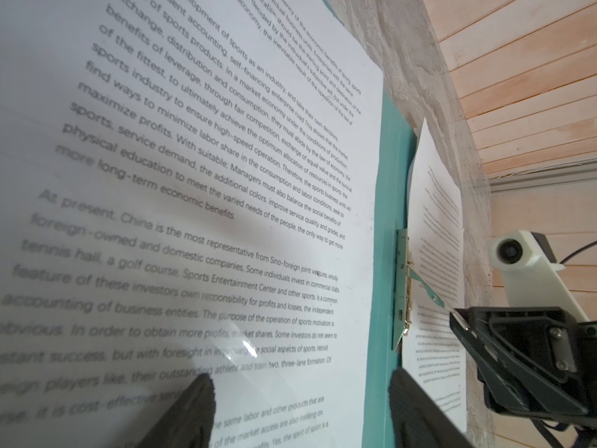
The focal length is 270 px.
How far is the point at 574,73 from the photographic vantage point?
1.476ft

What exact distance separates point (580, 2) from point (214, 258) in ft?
1.852

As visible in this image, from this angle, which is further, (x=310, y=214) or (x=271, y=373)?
(x=310, y=214)

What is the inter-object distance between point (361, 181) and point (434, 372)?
0.219 metres

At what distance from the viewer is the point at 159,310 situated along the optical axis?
0.299 feet

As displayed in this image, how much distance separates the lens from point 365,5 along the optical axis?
225 mm

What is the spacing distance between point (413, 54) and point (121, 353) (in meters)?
0.367

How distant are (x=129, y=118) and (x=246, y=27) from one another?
7.3 cm

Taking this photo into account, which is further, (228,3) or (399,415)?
(228,3)

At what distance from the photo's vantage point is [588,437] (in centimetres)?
16.9

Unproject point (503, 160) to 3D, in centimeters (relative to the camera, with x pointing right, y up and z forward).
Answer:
(51.3, 14.7, 66.6)

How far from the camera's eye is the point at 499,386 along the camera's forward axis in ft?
0.597

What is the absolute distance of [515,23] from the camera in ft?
1.297

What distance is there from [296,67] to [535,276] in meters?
0.246

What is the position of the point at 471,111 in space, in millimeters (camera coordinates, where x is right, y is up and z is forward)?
(352, 213, 546)

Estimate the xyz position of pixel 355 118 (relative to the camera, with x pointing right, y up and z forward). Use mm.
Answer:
(41, 71, 196)

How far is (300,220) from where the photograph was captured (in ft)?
0.481

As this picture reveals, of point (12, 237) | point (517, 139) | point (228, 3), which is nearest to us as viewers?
point (12, 237)

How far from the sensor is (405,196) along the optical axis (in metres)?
0.261

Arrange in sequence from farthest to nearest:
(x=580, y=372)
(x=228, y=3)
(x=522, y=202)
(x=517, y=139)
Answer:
(x=522, y=202)
(x=517, y=139)
(x=580, y=372)
(x=228, y=3)

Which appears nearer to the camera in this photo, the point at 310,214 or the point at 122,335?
the point at 122,335

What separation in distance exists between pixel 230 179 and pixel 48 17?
0.066 metres

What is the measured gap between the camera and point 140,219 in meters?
0.089
